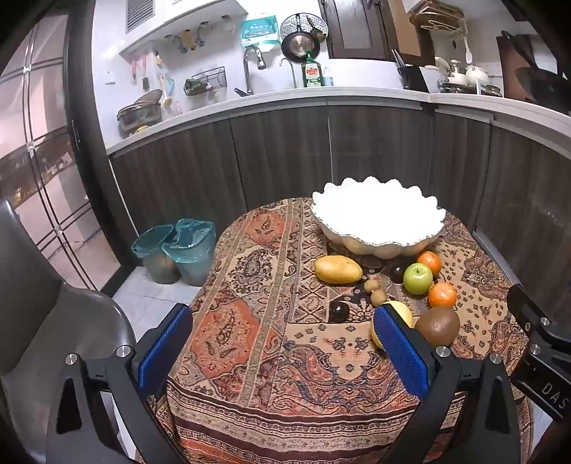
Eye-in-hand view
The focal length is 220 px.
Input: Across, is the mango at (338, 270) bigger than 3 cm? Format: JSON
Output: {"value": true}
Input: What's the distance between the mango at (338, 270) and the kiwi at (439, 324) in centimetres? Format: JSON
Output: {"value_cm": 17.2}
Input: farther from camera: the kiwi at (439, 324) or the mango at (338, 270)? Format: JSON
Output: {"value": "mango"}
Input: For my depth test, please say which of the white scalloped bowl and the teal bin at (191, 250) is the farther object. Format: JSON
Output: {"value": "teal bin"}
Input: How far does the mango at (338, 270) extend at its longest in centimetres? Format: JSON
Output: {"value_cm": 7.5}
